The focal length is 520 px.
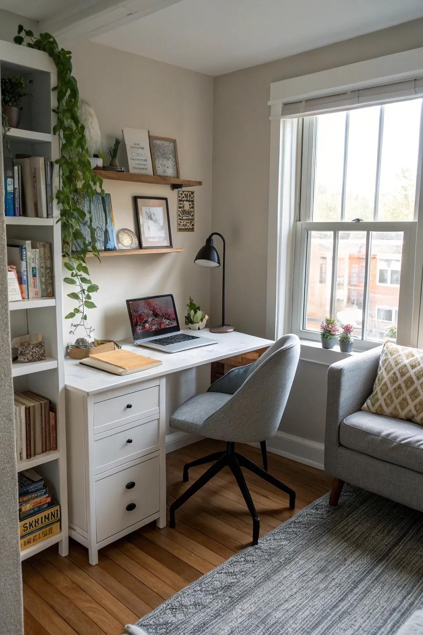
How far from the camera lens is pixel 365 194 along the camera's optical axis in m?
2.95

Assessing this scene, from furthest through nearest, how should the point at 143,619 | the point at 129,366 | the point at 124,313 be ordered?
the point at 124,313
the point at 129,366
the point at 143,619

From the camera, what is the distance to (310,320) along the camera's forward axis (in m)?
3.28

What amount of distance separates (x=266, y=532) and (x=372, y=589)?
55 cm

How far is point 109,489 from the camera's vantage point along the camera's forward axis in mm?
2273

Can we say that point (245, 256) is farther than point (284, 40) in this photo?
Yes

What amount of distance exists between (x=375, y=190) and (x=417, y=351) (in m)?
0.92

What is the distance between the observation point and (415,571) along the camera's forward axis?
7.14ft

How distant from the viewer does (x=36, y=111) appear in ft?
7.09

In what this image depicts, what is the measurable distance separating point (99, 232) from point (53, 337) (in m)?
0.72

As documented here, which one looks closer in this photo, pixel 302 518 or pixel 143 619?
pixel 143 619

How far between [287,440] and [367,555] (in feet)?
3.50

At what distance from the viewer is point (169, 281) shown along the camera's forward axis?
10.9ft

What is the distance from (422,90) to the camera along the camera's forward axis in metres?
2.55

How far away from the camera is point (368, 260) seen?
2969mm

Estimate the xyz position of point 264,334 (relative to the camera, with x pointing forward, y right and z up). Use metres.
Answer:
(3.35, 0.34, -0.11)

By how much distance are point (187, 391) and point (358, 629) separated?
187 centimetres

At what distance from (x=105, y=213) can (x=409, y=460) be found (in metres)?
1.91

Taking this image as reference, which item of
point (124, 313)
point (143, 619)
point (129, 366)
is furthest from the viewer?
point (124, 313)

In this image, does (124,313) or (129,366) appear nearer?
(129,366)

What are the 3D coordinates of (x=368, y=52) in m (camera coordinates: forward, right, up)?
(2.68, 0.80, 1.36)

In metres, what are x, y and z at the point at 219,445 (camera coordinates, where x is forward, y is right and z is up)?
(3.50, 0.05, -0.86)

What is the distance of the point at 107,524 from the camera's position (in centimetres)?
228
